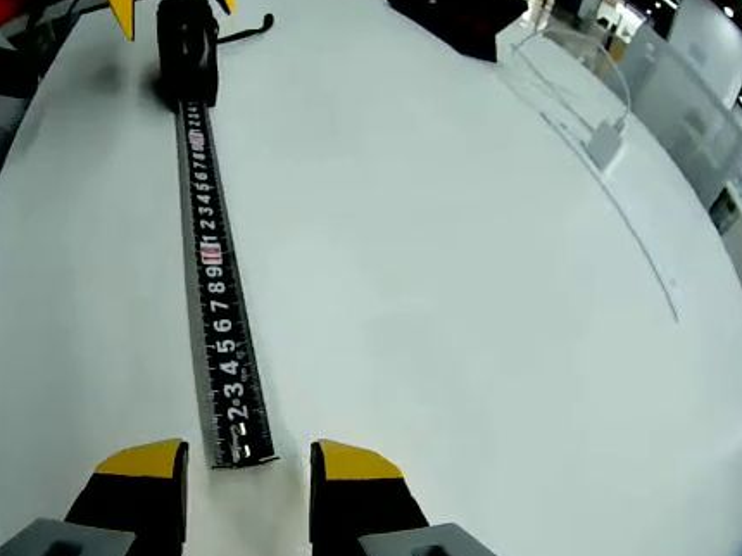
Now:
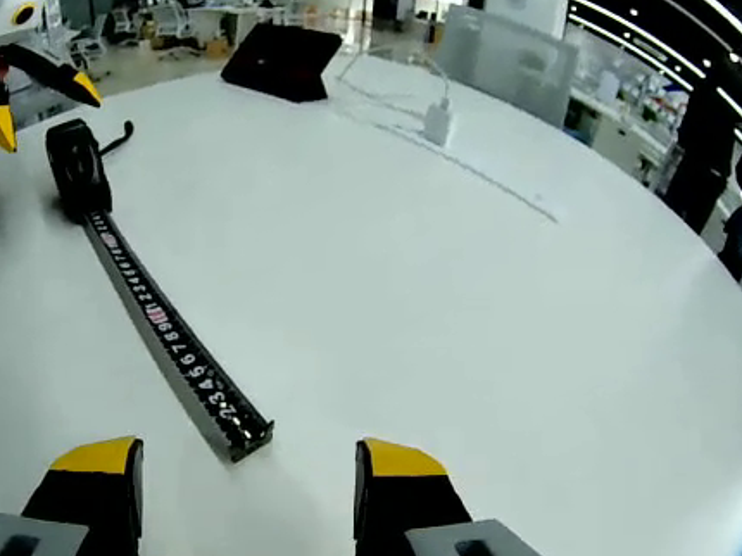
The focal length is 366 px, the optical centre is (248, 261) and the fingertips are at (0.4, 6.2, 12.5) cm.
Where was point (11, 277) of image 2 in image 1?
[78, 155]
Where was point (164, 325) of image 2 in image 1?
[214, 269]
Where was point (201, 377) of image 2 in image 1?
[227, 355]
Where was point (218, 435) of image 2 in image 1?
[213, 438]
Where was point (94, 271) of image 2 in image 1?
[166, 171]
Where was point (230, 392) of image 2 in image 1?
[250, 390]
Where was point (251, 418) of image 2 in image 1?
[258, 434]
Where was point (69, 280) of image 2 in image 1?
[137, 175]
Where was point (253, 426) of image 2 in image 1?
[256, 445]
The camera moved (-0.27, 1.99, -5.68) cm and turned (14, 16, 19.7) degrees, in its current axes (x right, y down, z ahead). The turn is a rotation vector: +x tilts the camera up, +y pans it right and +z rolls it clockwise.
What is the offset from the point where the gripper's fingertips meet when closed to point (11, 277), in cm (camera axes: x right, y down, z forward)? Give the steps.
Match in image 1: (78, 155)
Lens distortion: too large to triangulate
Depth by eye ≈ 26.0 cm
Right of the camera ≈ -19.9 cm
Down from the camera ≈ 1.3 cm
Offset = (right, down, depth) - fingertips = (-19.9, 1.3, 26.0) - (0.4, 6.2, 12.5) = (-20.3, -4.9, 13.5) cm
Between the fingers? no
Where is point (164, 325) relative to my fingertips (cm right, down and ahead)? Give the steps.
Match in image 1: (214, 269)
Lens distortion: small
Without the rotation = (214, 269) rotated by (-14, -16, -19.7) degrees = (125, 395)
Disparity in y = 395 - 325 = 70 px
Pixels from centre = 395 - 261 = 134 px
Depth = (focal length × move down - pixels from centre × move ahead) / disparity = (366 × 1.99 - 134 × (-5.68)) / 70 = (728.34 - (-761.12)) / 70 = 1489.46 / 70 = 21.3 cm
Right of the camera = (x - centre x) × depth / focal length = (164 - 248) × 21.3 / 366 = -4.9 cm
Down from the camera = (y - centre y) × depth / focal length = (325 - 261) × 21.3 / 366 = 3.7 cm
Offset = (right, down, depth) - fingertips = (-4.9, 3.7, 21.3) - (0.4, 6.2, 12.5) = (-5.3, -2.5, 8.8) cm
Between the fingers? no
